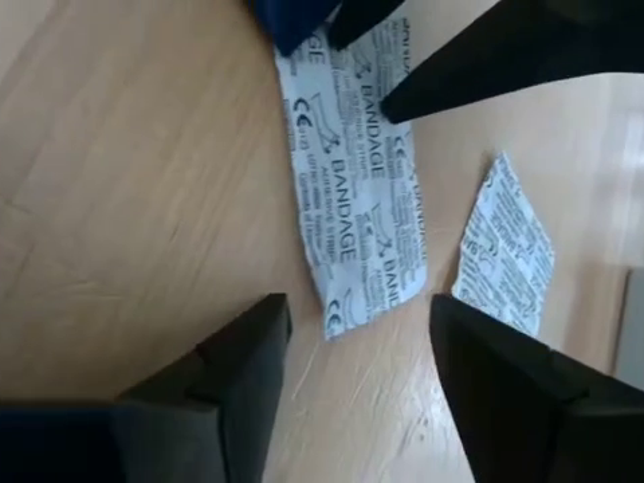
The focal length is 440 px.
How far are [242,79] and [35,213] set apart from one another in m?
0.05

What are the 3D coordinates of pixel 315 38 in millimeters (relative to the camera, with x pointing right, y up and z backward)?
(-1, 50, -107)

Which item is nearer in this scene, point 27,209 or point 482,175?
point 27,209

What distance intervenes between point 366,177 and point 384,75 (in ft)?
0.10

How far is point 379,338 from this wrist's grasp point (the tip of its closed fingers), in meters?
0.03

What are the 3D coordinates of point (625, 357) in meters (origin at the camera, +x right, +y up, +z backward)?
(0.225, -0.086, -0.321)

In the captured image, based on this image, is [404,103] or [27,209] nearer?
[27,209]

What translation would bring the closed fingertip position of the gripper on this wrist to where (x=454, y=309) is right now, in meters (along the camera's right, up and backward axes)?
(0.018, 0.003, 0.015)

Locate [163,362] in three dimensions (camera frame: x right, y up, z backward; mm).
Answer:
(-31, -23, -84)

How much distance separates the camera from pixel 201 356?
71 millimetres

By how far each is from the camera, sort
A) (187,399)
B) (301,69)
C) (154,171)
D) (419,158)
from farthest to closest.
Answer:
(419,158) > (301,69) > (154,171) > (187,399)

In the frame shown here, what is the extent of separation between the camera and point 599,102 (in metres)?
0.28

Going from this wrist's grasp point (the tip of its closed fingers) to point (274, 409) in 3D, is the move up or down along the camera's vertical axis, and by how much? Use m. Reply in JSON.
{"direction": "down", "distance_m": 0.018}

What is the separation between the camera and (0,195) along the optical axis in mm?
65

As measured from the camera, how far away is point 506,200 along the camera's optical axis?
0.614 feet

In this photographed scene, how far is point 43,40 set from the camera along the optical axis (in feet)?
0.22

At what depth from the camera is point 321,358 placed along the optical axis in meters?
0.11

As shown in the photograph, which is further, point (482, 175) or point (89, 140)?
point (482, 175)

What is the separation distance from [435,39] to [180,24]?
93 millimetres

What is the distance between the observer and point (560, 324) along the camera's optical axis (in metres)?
0.24

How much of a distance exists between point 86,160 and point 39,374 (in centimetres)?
3.6

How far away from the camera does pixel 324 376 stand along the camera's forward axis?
11.4 centimetres

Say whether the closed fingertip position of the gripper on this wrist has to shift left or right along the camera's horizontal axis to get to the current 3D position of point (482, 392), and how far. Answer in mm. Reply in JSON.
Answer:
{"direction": "right", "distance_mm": 19}

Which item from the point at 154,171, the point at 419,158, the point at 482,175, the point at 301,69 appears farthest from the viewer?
the point at 482,175

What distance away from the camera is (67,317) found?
0.235 ft

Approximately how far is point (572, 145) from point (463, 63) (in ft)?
0.56

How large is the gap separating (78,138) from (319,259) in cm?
6.0
